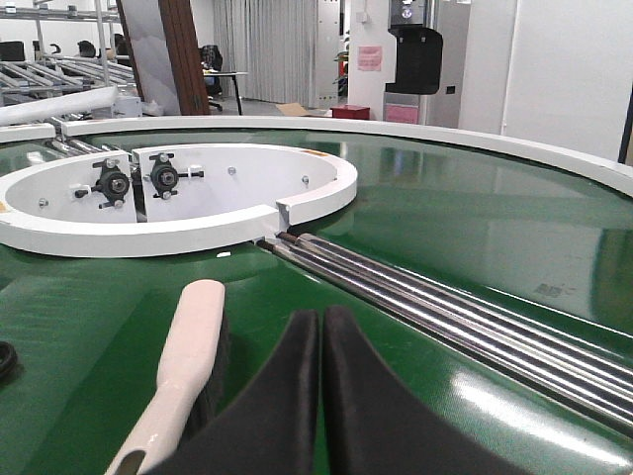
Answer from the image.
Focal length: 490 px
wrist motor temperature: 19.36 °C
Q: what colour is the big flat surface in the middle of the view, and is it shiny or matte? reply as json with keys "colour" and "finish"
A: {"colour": "green", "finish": "shiny"}
Q: Distance of the surface at 592,23 from the lens in mm? Format: JSON
A: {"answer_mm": 3045}
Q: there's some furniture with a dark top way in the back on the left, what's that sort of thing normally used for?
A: it looks like a desk or table, which is normally used for working at or putting things on.
Q: For the surface at 394,266 and the spot at 183,366, how much farther from the camera is the first in mm? Format: JSON
A: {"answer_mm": 296}
Q: How far does the camera sit from the surface at 72,398 in mm? Format: JSON
A: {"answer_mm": 379}
Q: Which one's further back, the surface at 326,187 or the surface at 458,363? Format: JSON
A: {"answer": "surface at 326,187"}
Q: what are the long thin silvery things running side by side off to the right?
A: they look like a set of parallel metal rods or rails.
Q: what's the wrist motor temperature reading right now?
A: 19.36 °C
